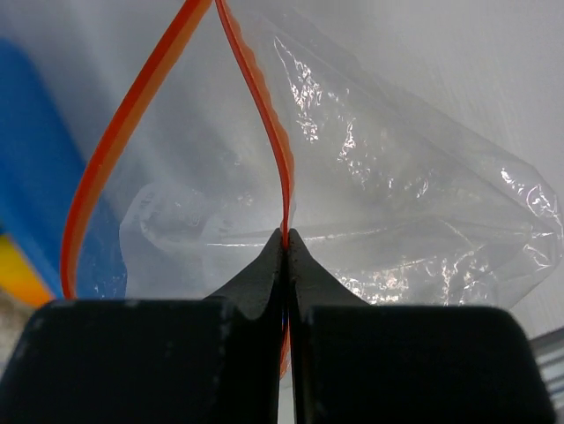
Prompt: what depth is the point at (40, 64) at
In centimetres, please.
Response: 26.2

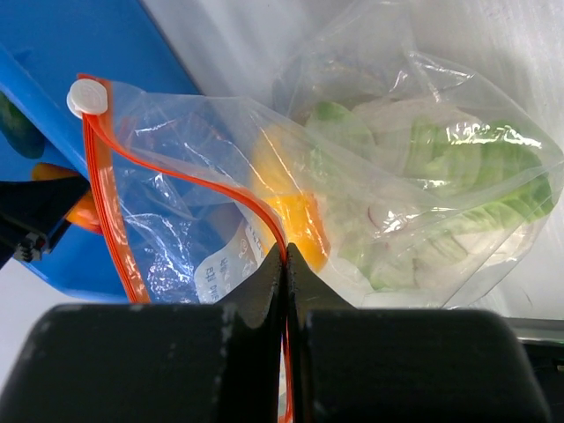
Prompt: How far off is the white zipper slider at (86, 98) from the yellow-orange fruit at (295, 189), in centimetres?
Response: 12.1

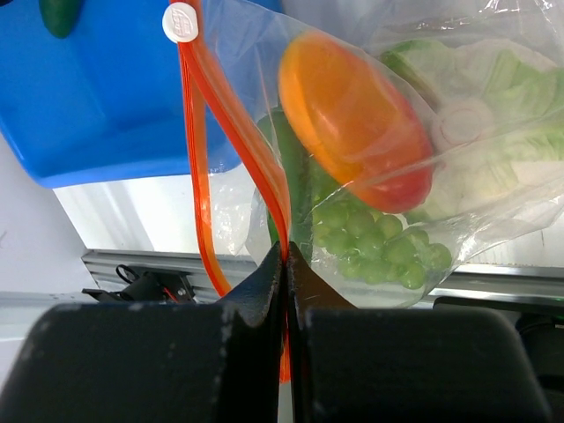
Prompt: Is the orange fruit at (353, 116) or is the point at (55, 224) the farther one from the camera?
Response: point at (55, 224)

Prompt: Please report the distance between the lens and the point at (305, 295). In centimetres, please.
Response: 9.2

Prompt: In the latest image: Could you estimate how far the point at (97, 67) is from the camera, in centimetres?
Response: 45.9

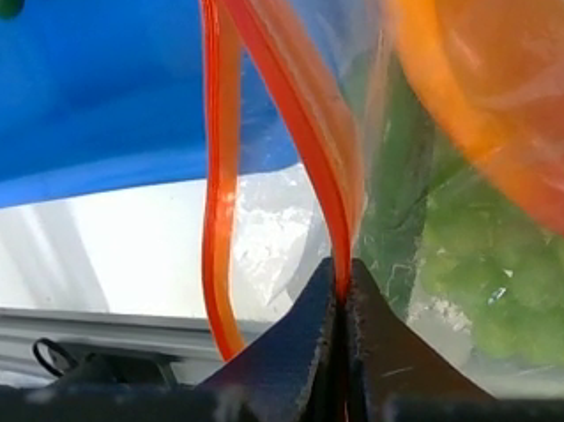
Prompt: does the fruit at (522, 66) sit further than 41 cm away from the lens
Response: no

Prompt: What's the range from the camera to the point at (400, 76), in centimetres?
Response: 20.5

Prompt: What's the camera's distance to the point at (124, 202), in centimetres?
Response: 57.4

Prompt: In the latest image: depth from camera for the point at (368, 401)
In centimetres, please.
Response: 7.9

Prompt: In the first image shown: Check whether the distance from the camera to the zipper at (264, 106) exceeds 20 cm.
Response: yes

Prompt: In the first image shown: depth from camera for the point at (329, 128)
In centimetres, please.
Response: 29.7

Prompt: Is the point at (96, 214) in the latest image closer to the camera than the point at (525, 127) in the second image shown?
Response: no

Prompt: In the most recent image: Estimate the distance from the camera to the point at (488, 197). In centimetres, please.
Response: 21.0

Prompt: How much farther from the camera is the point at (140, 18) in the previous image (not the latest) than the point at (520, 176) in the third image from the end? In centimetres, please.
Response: 20.9

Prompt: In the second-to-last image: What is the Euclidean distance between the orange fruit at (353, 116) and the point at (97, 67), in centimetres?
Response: 41.4

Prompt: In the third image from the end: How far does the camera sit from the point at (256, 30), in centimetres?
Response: 23.5

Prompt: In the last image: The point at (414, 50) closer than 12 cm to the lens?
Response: no

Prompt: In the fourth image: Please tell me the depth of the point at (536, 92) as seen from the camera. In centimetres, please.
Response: 19.7

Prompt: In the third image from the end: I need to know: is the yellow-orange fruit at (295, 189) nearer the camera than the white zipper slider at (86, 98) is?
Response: no

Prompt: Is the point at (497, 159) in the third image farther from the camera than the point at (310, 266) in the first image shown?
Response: yes

